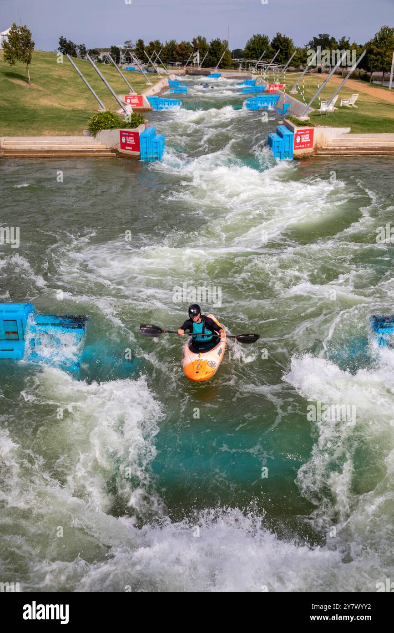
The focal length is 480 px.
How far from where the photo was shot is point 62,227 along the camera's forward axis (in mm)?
17344

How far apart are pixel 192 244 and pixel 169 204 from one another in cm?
441

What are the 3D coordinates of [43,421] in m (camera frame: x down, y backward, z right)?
(1.96, -8.92, -2.86)

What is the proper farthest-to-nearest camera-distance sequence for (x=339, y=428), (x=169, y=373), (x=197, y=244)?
(x=197, y=244)
(x=169, y=373)
(x=339, y=428)

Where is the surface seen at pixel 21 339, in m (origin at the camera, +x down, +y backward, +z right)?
(0.50, -10.38, -3.81)

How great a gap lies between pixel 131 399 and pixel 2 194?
14.6 meters

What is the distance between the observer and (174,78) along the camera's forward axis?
67562 mm

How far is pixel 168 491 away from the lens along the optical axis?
754cm

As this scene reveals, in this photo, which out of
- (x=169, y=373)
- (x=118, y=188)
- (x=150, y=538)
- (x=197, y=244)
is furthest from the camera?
(x=118, y=188)

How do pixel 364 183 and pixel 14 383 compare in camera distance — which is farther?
pixel 364 183

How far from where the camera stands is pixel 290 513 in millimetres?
7145

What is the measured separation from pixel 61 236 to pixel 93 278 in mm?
3871

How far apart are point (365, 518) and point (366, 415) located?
2.11 metres

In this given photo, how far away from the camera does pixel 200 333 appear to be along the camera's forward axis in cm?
969

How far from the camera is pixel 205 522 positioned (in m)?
7.04

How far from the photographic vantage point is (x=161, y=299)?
497 inches

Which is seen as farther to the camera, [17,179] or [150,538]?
[17,179]

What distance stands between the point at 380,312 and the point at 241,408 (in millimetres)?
4766

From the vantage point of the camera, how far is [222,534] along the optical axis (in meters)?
6.86

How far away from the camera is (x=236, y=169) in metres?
23.3

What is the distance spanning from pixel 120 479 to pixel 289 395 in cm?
364

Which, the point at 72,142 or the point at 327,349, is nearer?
the point at 327,349

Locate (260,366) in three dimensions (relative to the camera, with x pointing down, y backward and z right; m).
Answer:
(1.08, -10.21, 1.36)
